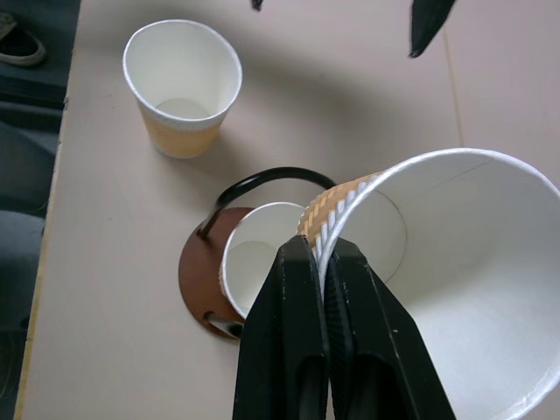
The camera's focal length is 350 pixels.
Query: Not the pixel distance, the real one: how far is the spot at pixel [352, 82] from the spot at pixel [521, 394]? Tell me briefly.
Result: About 34.1 cm.
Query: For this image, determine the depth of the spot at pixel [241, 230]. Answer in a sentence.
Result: The depth is 23.7 cm.
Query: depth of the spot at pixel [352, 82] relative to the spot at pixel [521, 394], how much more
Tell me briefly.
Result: About 28.6 cm.
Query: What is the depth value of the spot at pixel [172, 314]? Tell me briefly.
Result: 26.4 cm.
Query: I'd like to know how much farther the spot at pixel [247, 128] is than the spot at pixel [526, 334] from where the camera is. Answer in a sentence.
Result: The spot at pixel [247, 128] is 22.7 cm farther back.
